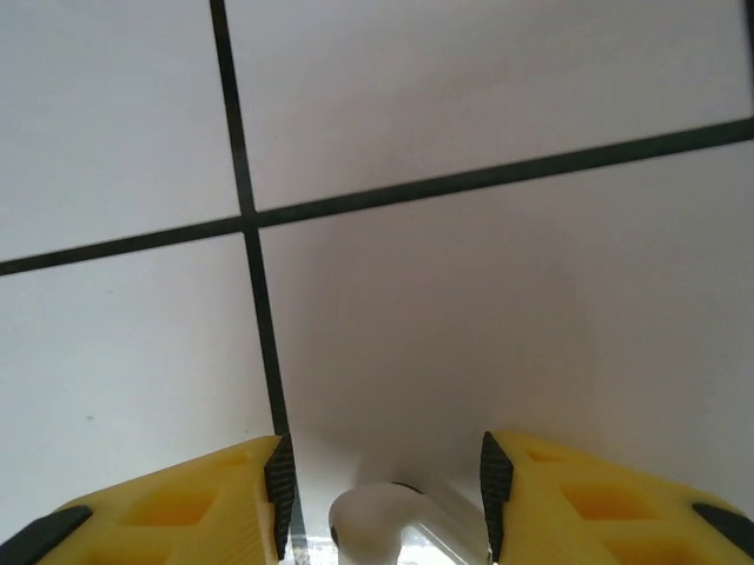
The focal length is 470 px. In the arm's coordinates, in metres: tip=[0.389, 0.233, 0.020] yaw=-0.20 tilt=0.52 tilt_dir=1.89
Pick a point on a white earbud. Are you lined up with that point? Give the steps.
White earbud: pixel (379, 518)
Going straight down, the gripper lands at: (396, 445)
Error right in the image ≈ -0.001 m
Error up in the image ≈ -0.011 m
Image right, in the arm's axes = (cos(yaw), sin(yaw)) = (cos(-0.20), sin(-0.20)) = (0.980, -0.199)
Image up, in the arm's axes = (-sin(yaw), cos(yaw)) = (0.199, 0.980)
Move = error right × image right + error up × image up = -0.001 × (0.980, -0.199) + (-0.011) × (0.199, 0.980) = (-0.003, -0.011) m
New position = tip + move = (0.389, 0.233) + (-0.003, -0.011) = (0.386, 0.222) m
Length of the move = √((-0.003)² + (-0.011)²) = 0.011 m
Lined up (within 0.02 m)? 0.011 < 0.02, so yes
